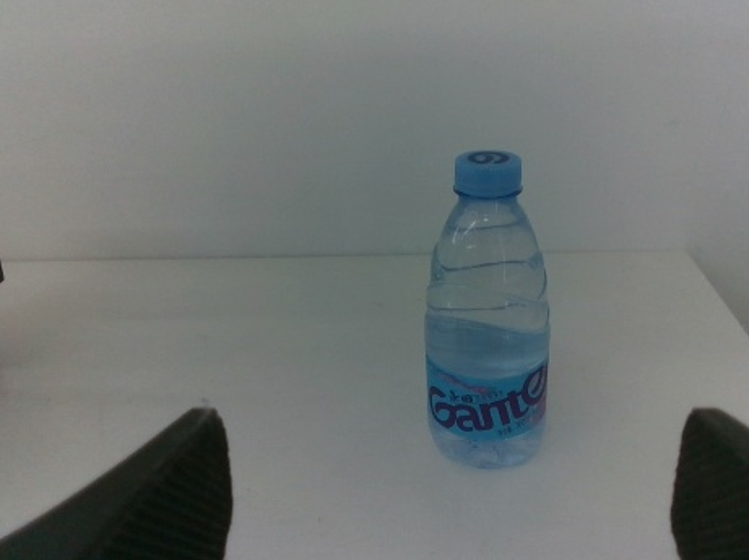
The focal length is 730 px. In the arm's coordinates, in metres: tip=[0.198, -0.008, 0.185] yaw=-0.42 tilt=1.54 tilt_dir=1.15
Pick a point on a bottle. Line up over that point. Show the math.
Bottle: at (488, 330)
Going straight down, the gripper lands: below the picture
Offset right in the picture ≈ 0.026 m
Offset up in the picture ≈ 0.223 m
Picture right, in the arm's axes = (cos(yaw), sin(yaw)) = (cos(-0.42), sin(-0.42)) = (0.913, -0.408)
Picture up, in the arm's axes = (-sin(yaw), cos(yaw)) = (0.408, 0.913)
Move = offset right * picture right + offset up * picture up = 0.026 * (0.913, -0.408) + 0.223 * (0.408, 0.913) = (0.115, 0.193) m
Goal = tip + move = (0.198, -0.008) + (0.115, 0.193) = (0.313, 0.185) m
Length of the move = sqrt(0.115^2 + 0.193^2) = 0.225 m
Already lined up (within 0.02 m)? 0.225 >= 0.02, so no
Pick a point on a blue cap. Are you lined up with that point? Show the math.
Blue cap: at (488, 169)
Going straight down, the gripper lands: below the picture
Offset right in the picture ≈ 0.027 m
Offset up in the picture ≈ 0.230 m
Picture right, in the arm's axes = (cos(yaw), sin(yaw)) = (cos(-0.42), sin(-0.42)) = (0.913, -0.408)
Picture up, in the arm's axes = (-sin(yaw), cos(yaw)) = (0.408, 0.913)
Move = offset right * picture right + offset up * picture up = 0.027 * (0.913, -0.408) + 0.230 * (0.408, 0.913) = (0.118, 0.199) m
Goal = tip + move = (0.198, -0.008) + (0.118, 0.199) = (0.316, 0.191) m
Length of the move = sqrt(0.118^2 + 0.199^2) = 0.231 m
Lined up (within 0.02 m)? 0.231 >= 0.02, so no
